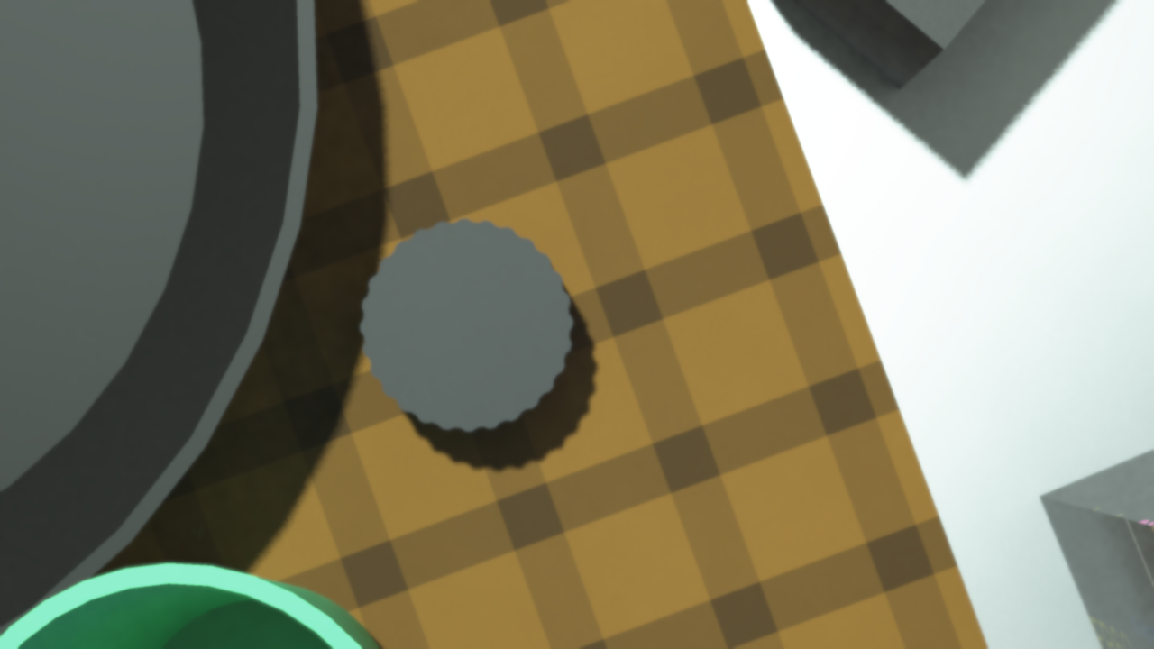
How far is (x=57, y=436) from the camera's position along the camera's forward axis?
42.5 centimetres

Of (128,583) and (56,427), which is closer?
(128,583)

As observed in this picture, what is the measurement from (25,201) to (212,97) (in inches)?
1.65

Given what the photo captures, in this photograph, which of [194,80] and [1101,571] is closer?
[1101,571]

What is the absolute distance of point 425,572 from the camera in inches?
16.86

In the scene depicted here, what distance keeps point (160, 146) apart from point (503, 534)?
0.328 feet

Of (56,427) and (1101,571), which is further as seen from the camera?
(56,427)

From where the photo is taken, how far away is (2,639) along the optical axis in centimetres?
33.7

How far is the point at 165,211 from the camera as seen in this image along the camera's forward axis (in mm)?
426

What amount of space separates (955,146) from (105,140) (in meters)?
0.17

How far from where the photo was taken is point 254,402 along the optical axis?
429 millimetres

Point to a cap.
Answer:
(466, 324)

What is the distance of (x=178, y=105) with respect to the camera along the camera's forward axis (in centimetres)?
42.6

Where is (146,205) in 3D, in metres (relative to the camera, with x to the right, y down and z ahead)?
(-0.083, -0.023, 0.426)

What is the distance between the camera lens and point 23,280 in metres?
0.43

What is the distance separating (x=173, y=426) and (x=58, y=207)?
0.06 meters

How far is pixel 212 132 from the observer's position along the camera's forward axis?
1.383 feet

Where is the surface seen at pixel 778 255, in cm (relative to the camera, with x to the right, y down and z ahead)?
(3.9, -1.3, 42.9)
